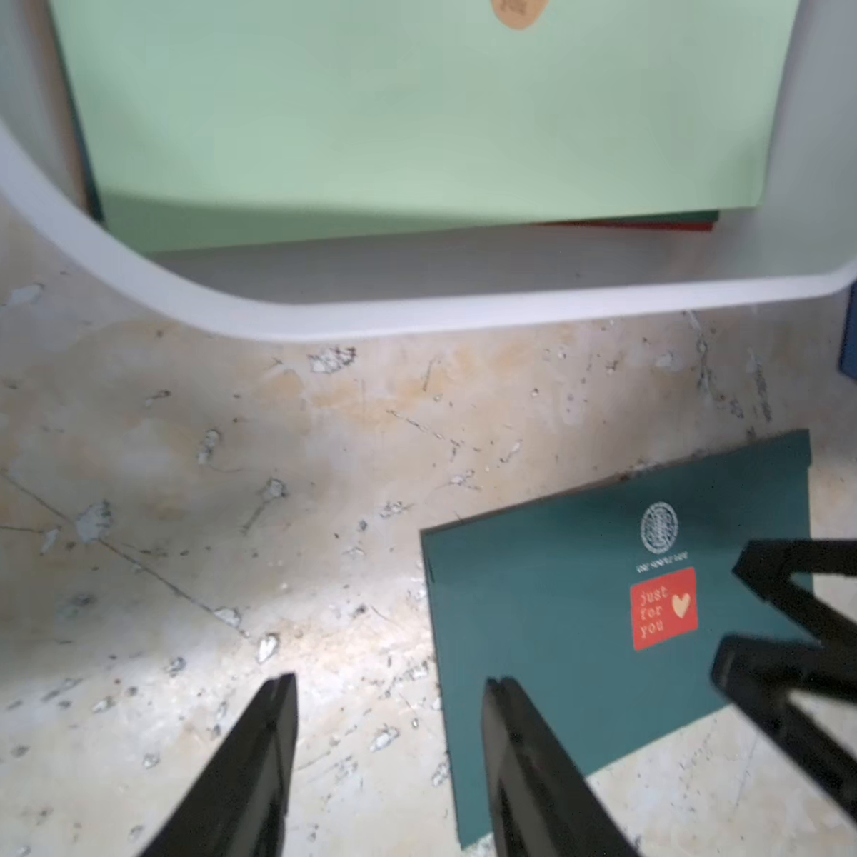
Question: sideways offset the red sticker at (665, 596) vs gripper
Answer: right by 11.6 centimetres

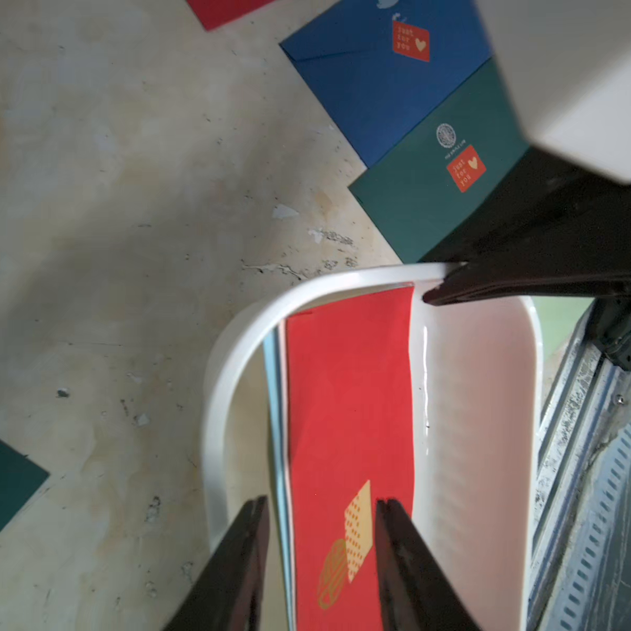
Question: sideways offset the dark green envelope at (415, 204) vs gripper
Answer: right by 7.4 centimetres

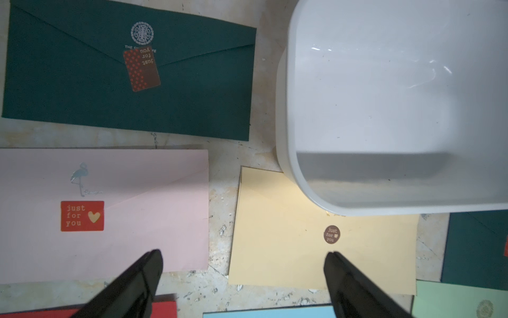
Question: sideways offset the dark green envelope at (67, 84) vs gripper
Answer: left by 16.5 centimetres

